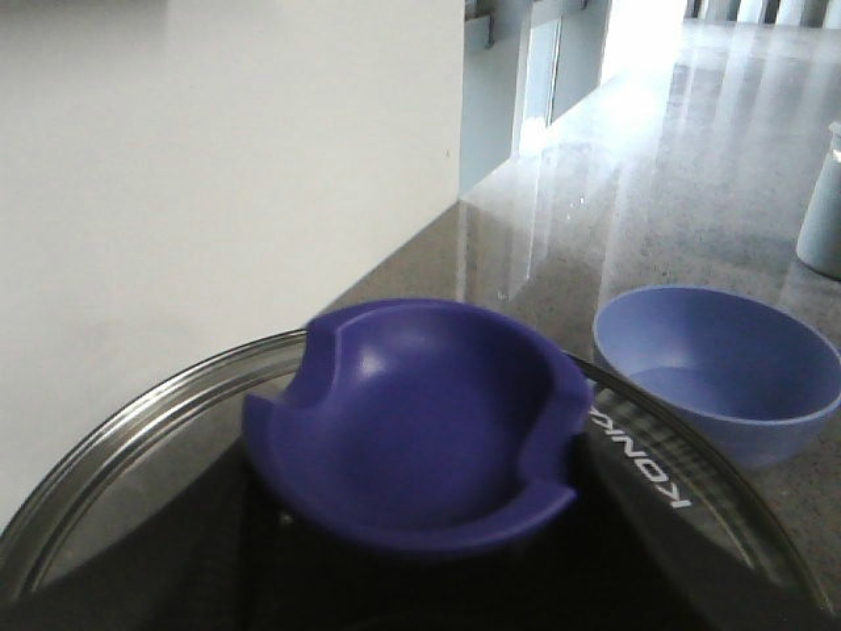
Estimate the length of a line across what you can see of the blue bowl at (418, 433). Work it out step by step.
Actual size ≈ 5.5 cm
Edge pixels: (248, 398), (565, 452)
Size in pixels = √((565 − 248)² + (452 − 398)²) = 322 px
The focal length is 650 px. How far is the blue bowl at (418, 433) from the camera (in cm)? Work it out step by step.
Distance = focal length × actual size ÷ size in pixels = 650 × 5.5 ÷ 322 = 11.1 cm
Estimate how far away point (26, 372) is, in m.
0.328
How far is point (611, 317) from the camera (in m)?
0.449
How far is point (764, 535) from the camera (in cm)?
14.0
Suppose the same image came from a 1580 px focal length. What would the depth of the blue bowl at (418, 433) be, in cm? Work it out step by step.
Distance = focal length × actual size ÷ size in pixels = 1580 × 5.5 ÷ 322 = 27.0 cm
